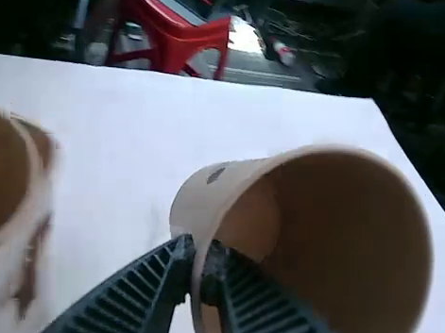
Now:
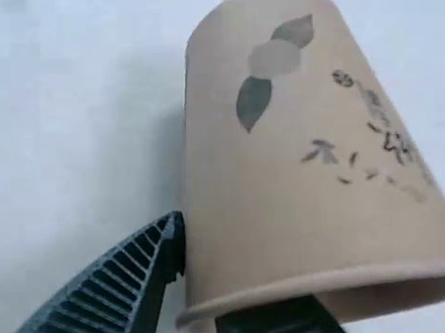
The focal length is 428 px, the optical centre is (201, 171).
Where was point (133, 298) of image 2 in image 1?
on the gripper
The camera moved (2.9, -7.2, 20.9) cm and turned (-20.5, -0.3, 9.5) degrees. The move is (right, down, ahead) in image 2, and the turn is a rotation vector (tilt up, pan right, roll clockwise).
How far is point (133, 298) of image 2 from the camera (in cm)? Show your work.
In image 1: it moves with the camera, so can't triangulate
Depth by eye ≈ 10.2 cm
